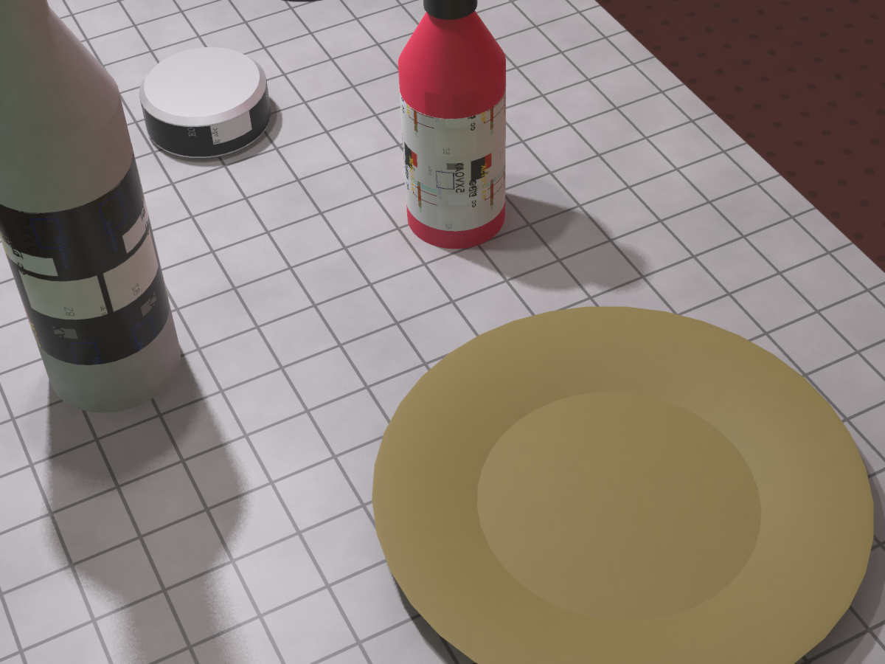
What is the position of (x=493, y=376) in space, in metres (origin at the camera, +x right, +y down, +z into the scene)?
(0.028, 0.025, 0.791)

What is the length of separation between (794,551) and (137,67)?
58.5 centimetres

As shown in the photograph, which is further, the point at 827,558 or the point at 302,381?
the point at 302,381

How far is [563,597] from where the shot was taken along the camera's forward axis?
0.701 metres

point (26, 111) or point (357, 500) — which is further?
point (357, 500)

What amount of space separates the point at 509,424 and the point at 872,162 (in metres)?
1.649

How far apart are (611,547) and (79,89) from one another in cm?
34.3

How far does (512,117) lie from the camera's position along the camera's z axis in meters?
0.968

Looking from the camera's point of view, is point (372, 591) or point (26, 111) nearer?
point (26, 111)

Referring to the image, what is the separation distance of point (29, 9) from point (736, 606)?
43.3cm

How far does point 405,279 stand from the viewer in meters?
0.863

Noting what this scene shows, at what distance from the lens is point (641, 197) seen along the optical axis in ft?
2.981

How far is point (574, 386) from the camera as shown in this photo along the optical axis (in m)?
0.793

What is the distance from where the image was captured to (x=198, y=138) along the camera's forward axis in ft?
3.048

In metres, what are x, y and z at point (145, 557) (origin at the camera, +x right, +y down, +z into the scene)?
(-0.152, 0.116, 0.729)

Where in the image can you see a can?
(205,102)

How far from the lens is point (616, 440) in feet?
2.518

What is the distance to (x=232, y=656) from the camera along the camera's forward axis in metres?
0.687
